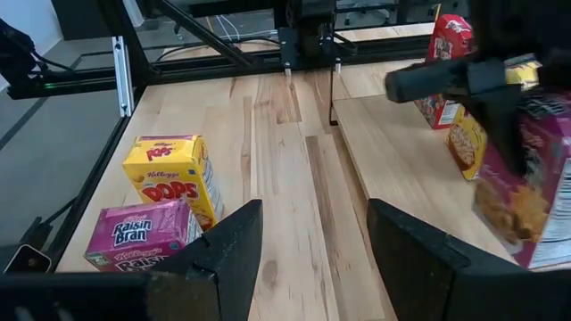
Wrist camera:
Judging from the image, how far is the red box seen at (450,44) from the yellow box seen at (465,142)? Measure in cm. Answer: 11.8 cm
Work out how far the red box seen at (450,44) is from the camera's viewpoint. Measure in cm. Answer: 34.1 cm
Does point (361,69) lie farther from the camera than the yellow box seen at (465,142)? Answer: yes
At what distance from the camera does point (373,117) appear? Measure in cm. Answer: 42.7 cm
